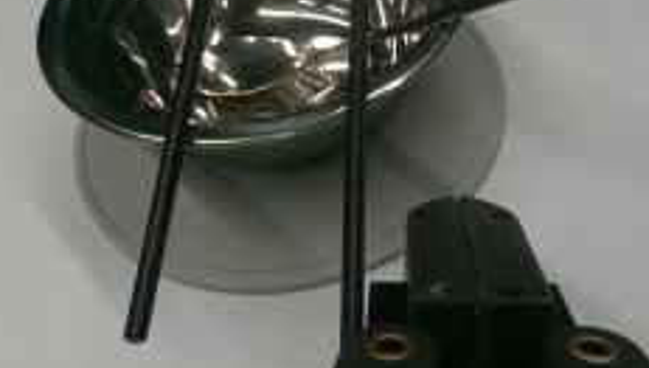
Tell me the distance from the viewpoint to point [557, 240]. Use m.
0.185 m
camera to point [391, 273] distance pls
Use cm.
18.7 cm
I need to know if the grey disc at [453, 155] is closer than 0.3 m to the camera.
yep
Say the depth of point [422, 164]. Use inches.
8.1 in
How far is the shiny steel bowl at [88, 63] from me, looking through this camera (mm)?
202 mm
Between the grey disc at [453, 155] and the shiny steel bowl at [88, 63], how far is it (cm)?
12.1 cm
